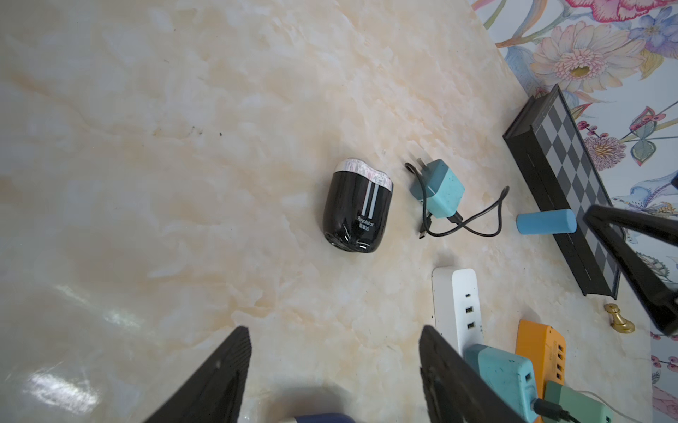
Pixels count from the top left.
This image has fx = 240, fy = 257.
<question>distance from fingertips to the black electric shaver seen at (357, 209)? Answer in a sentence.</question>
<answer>The straight-line distance between the gripper tips and the black electric shaver seen at (357, 209) is 10.4 cm.</answer>
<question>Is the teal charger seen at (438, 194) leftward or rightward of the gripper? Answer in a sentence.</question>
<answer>To line up with the teal charger seen at (438, 194), the gripper must shift right.</answer>
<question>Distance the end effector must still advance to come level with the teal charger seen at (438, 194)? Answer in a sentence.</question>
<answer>Only counting the approach direction, the teal charger seen at (438, 194) is forward of the fingertip plane by 15.5 cm.</answer>
